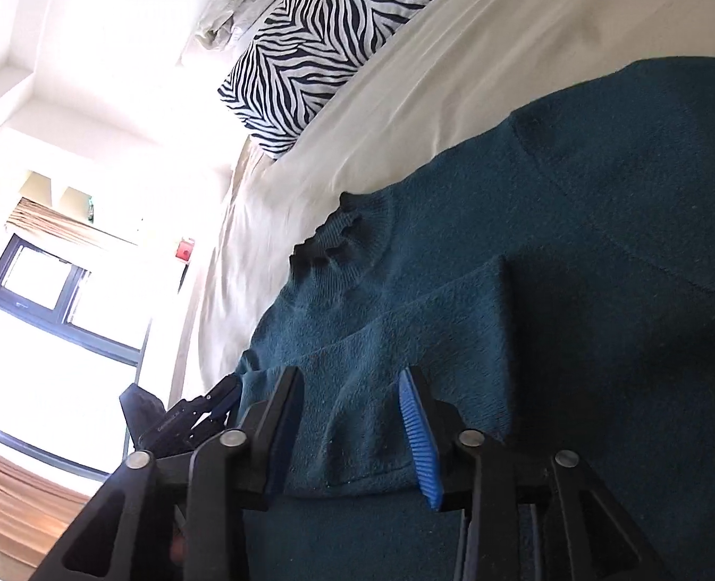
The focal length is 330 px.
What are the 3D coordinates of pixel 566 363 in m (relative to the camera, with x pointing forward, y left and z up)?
(0.106, -0.081, -0.028)

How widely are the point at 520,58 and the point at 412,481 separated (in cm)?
27.4

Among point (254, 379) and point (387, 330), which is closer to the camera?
point (387, 330)

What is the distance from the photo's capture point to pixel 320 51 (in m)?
0.497

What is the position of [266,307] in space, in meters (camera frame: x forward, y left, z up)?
(0.392, 0.111, -0.021)

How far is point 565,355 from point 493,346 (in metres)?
0.031

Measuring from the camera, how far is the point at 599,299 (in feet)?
0.332

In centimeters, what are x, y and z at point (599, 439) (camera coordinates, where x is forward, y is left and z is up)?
(8.3, -8.5, -5.2)

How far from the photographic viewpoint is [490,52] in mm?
198

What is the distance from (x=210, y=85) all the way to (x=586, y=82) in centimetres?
202.5

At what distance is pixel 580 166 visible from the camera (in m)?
0.120

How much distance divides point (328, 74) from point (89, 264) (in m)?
2.565

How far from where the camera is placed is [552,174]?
0.133 m

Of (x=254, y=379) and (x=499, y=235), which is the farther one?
(x=254, y=379)

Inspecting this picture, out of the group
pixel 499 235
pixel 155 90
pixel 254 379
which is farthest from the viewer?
pixel 155 90

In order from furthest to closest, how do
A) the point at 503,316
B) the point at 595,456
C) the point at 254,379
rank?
the point at 254,379, the point at 503,316, the point at 595,456

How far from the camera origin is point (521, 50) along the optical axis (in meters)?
0.170

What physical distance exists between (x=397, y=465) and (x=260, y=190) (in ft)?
2.134

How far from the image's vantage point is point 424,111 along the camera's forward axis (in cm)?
25.1

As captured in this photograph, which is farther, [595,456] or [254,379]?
[254,379]

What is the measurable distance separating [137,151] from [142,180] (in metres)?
0.254

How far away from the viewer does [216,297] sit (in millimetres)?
660

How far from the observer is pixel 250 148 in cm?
127.0
